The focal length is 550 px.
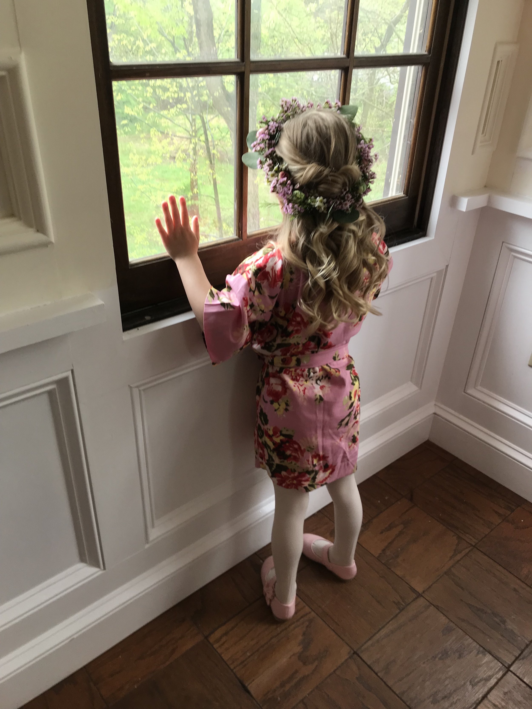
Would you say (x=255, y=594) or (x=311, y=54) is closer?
(x=311, y=54)

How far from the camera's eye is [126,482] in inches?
46.0

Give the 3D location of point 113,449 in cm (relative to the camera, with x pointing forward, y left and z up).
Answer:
(111, 31, -19)

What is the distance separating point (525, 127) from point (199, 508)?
1.30 meters

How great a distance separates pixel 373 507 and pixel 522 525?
445 mm

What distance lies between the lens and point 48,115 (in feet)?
2.59

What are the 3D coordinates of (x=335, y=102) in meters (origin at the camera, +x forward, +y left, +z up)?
(1.06, -0.13, 0.48)

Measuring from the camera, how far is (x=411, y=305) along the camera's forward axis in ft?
5.34

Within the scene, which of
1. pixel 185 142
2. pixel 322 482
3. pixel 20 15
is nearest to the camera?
pixel 20 15

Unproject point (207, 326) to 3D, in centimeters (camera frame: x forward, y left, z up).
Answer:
(100, 11, 5)

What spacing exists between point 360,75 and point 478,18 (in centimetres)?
34

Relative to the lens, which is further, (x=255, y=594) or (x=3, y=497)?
(x=255, y=594)

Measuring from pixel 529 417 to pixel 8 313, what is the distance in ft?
4.91

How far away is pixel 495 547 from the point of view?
1.59m

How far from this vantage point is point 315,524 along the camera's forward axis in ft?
5.39

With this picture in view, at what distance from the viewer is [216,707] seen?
1205 millimetres

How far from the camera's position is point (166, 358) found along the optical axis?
111 centimetres

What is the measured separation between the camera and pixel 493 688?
1.26 m

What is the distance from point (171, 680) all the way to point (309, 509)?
1.95 ft

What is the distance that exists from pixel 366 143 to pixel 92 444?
2.49 ft

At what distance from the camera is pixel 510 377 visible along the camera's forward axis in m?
1.72

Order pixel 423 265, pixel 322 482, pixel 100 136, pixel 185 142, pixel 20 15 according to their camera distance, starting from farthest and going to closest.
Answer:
pixel 423 265 → pixel 322 482 → pixel 185 142 → pixel 100 136 → pixel 20 15

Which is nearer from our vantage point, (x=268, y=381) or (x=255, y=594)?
(x=268, y=381)
